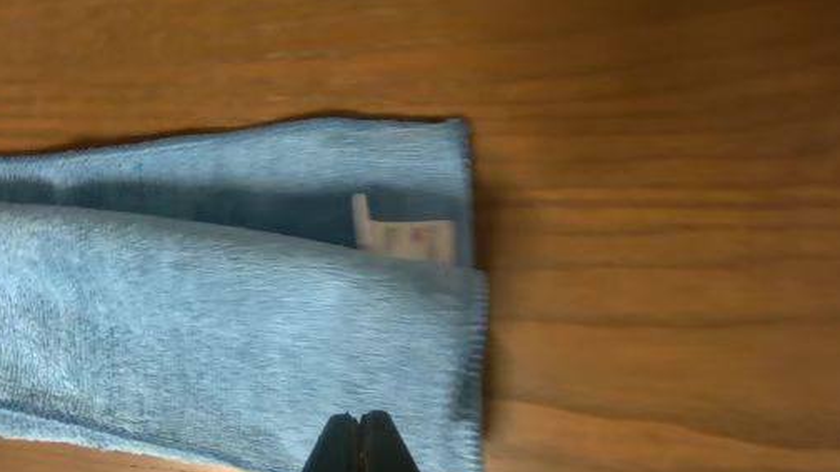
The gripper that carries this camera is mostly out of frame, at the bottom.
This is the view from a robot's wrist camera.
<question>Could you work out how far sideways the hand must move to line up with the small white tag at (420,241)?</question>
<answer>Right 0.021 m.</answer>
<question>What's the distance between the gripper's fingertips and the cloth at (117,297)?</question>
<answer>0.120 m.</answer>
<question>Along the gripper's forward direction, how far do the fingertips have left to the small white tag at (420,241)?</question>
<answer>0.084 m.</answer>
